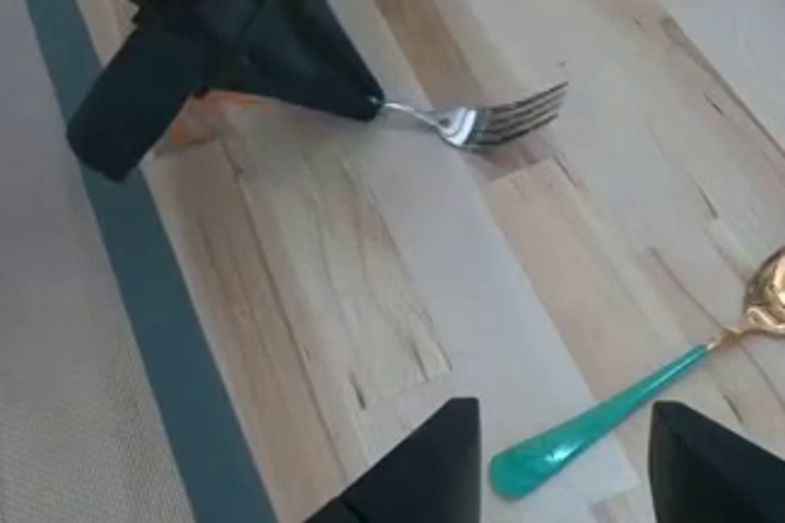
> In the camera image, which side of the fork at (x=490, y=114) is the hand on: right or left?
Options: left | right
right
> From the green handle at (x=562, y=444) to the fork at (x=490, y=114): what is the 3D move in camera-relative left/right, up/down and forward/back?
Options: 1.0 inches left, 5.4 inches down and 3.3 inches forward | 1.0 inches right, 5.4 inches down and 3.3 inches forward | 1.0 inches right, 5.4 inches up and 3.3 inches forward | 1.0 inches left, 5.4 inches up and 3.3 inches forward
1.0 inches left, 5.4 inches up and 3.3 inches forward
